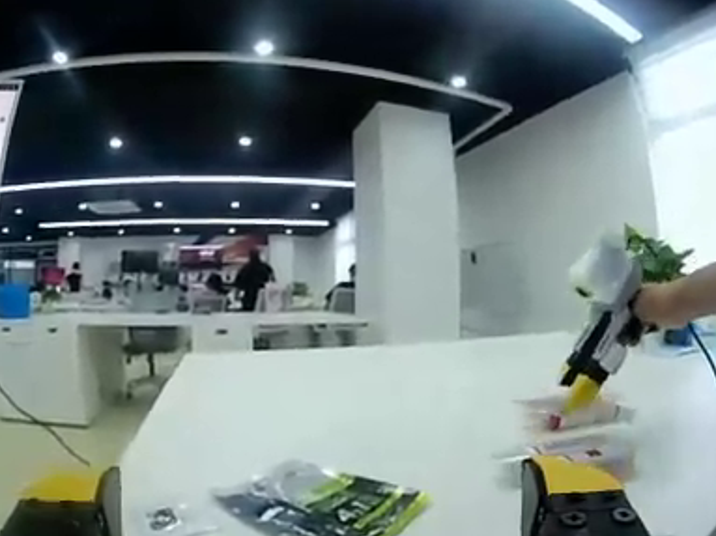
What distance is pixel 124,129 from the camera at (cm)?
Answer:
Depth: 344.3 centimeters.
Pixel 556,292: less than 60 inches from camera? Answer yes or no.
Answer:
no
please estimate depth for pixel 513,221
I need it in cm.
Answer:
It's roughly 343.2 centimeters from the lens.
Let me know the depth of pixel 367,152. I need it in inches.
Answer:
About 133.4 inches from the camera.
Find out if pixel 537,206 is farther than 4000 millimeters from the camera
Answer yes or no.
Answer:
no
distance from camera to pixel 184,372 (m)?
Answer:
0.809 meters.
